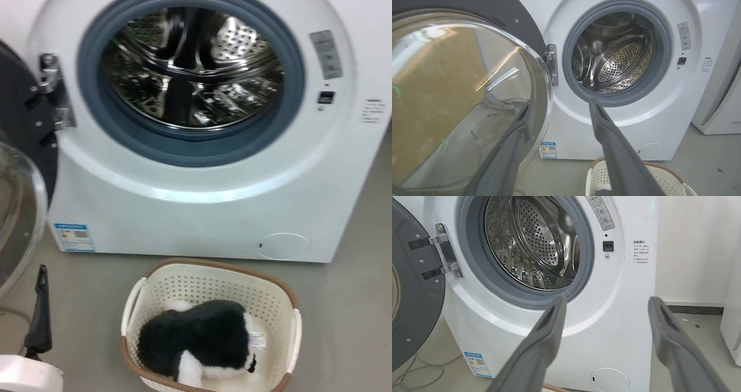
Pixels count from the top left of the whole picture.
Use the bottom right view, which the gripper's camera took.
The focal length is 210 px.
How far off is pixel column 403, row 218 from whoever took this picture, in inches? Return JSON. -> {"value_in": 19.1}
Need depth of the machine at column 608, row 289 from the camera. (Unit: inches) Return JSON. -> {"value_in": 18.4}
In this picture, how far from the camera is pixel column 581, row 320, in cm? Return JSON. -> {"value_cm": 53.4}
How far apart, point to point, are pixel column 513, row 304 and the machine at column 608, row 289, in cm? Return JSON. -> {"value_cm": 27.0}
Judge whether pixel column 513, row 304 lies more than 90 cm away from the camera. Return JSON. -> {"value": false}
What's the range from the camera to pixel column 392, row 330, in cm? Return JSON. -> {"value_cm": 51.6}
